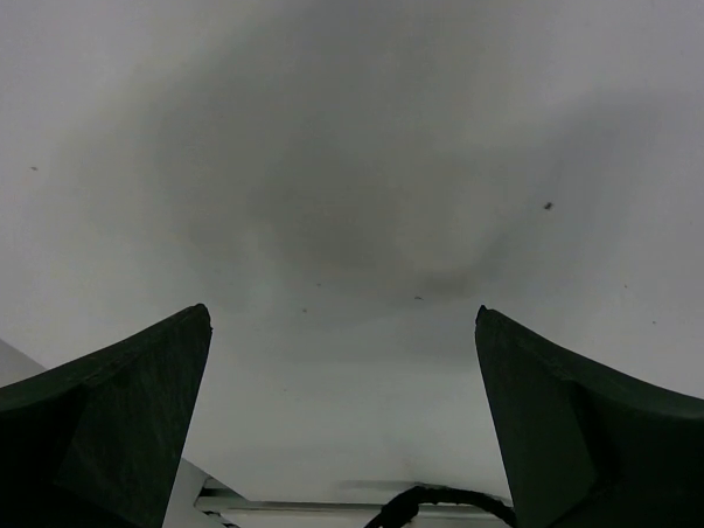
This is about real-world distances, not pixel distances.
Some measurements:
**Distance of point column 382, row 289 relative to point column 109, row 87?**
0.110 m

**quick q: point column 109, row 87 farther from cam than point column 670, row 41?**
Yep

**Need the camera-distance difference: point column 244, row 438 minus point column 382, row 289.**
0.136 m

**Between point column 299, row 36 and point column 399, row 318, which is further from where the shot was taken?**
Point column 399, row 318

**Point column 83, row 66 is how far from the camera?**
0.136 m

